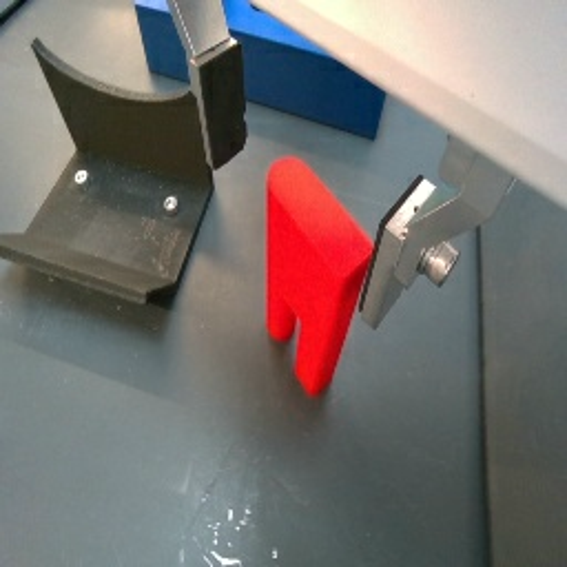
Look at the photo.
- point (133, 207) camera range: 26 centimeters.
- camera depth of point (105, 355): 22 centimeters.
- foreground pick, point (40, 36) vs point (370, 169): Point (370, 169).
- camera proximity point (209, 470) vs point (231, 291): Point (209, 470).
